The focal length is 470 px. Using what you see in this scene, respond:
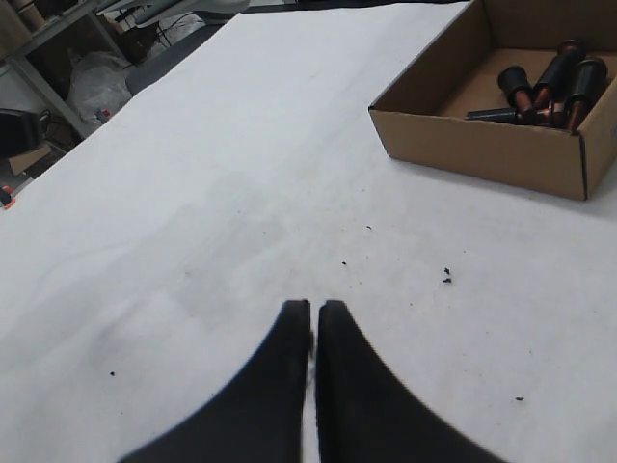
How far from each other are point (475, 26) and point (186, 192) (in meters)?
0.311

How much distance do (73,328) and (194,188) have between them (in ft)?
0.544

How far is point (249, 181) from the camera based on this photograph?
442 mm

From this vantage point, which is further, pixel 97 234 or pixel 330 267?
pixel 97 234

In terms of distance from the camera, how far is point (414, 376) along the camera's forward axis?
0.800 ft

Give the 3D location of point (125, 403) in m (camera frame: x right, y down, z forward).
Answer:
(-0.125, 0.129, 0.318)

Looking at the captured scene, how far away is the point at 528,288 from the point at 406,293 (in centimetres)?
6.6

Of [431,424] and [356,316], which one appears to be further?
[356,316]

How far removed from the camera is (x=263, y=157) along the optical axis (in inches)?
18.17

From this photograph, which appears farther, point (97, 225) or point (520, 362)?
point (97, 225)

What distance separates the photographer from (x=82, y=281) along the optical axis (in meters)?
0.450

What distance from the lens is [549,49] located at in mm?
391

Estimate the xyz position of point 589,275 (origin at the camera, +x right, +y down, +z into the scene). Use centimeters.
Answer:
(14.0, 3.2, 24.0)

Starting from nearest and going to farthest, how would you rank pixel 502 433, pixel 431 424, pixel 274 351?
pixel 431 424 < pixel 274 351 < pixel 502 433

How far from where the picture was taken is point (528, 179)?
0.294 metres

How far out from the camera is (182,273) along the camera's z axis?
0.390 m

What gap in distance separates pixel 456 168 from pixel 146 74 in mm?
1351

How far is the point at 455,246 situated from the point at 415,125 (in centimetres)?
9.9

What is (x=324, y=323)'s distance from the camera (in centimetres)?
10.2

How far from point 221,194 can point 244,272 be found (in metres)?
0.116

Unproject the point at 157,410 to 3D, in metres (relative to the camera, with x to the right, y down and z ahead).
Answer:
(-0.099, 0.127, 0.302)

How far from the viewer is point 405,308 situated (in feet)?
0.898

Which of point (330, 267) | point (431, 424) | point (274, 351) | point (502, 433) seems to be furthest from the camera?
point (330, 267)
